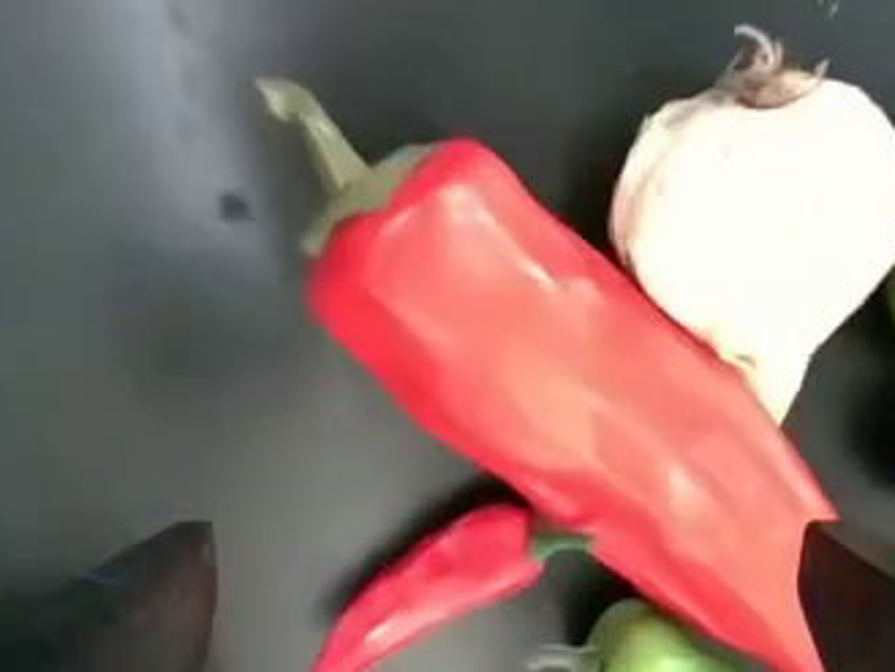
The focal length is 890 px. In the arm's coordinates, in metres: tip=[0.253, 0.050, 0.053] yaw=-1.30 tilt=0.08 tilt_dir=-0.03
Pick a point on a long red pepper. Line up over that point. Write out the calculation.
Long red pepper: at (561, 395)
Going straight down, the gripper lands at: (511, 482)
Error right in the picture ≈ 0.007 m
Error up in the picture ≈ 0.014 m
Picture right, in the arm's axes = (cos(yaw), sin(yaw)) = (cos(-1.30), sin(-1.30)) = (0.267, -0.964)
Picture up, in the arm's axes = (-sin(yaw), cos(yaw)) = (0.964, 0.267)
Move = error right × picture right + error up × picture up = 0.007 × (0.267, -0.964) + 0.014 × (0.964, 0.267) = (0.015, -0.003) m
Target = tip + move = (0.253, 0.050) + (0.015, -0.003) = (0.268, 0.047) m
Length of the move = √(0.015² + (-0.003)²) = 0.015 m
Already lined up (within 0.02 m)? 0.015 < 0.02, so yes
